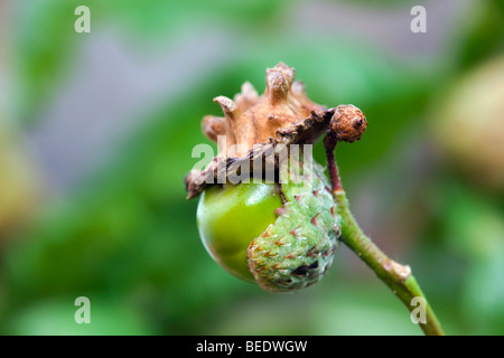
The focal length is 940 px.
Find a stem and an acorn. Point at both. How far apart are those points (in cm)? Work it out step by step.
Stem: at (375, 254), depth ≈ 13.0 cm
Acorn: at (276, 192), depth ≈ 12.9 cm
Difference across the image ≈ 1.6 cm
Depth difference = 13.0 - 12.9 = 0.1 cm
Straight-line distance = √(difference across the image² + depth difference²) = √(1.6² + 0.1²) = 1.6 cm
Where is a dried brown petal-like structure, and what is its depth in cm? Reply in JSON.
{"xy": [269, 125], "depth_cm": 12.8}
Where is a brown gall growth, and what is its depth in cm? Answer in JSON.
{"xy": [347, 123], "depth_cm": 12.1}
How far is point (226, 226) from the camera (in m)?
0.13
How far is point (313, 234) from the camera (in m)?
0.13
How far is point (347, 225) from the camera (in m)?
0.13
